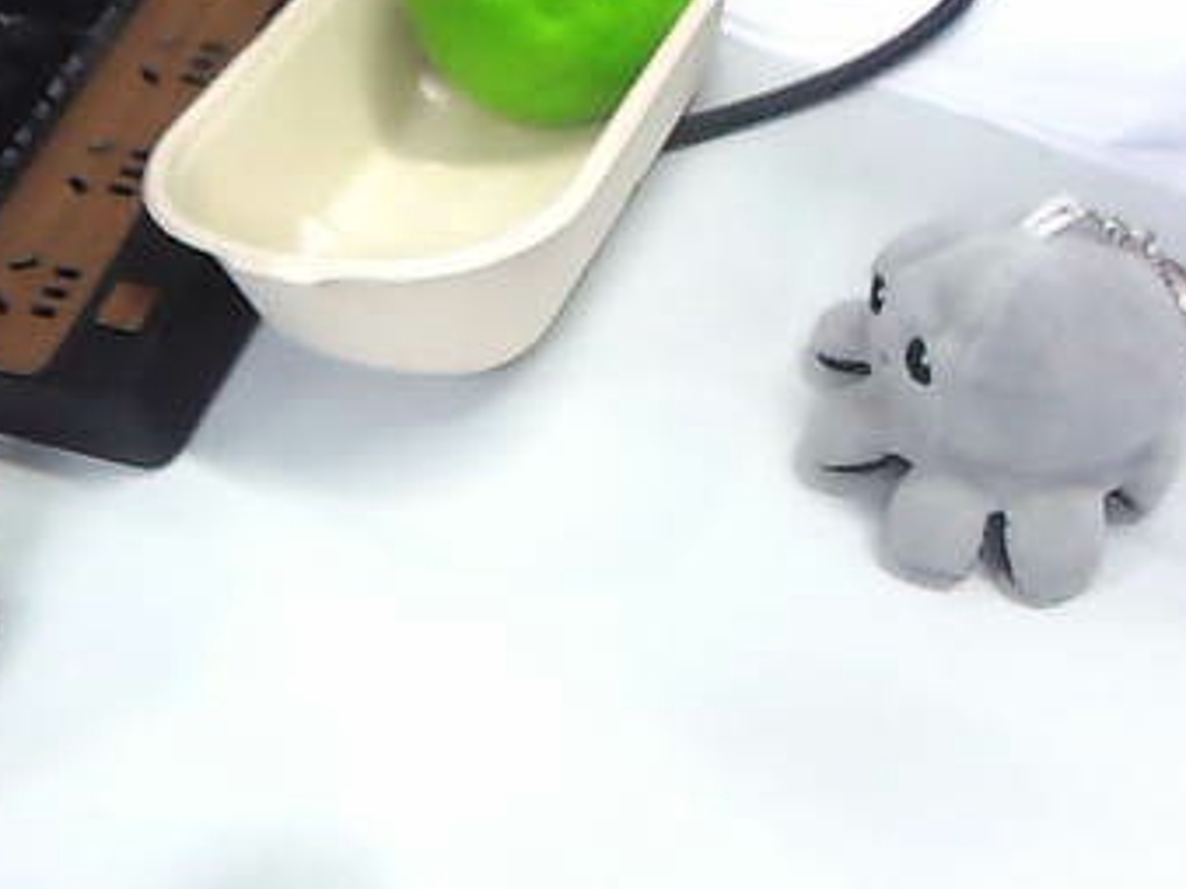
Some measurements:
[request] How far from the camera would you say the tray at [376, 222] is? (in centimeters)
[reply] Looks like 43.0 centimeters.
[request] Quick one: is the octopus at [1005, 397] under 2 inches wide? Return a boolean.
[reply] false
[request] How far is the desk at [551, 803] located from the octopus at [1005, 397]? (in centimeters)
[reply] Best guess: 12.1 centimeters.
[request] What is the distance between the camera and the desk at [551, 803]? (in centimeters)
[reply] Estimated at 32.2 centimeters.
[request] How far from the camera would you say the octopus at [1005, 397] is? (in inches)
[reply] Roughly 12.3 inches.
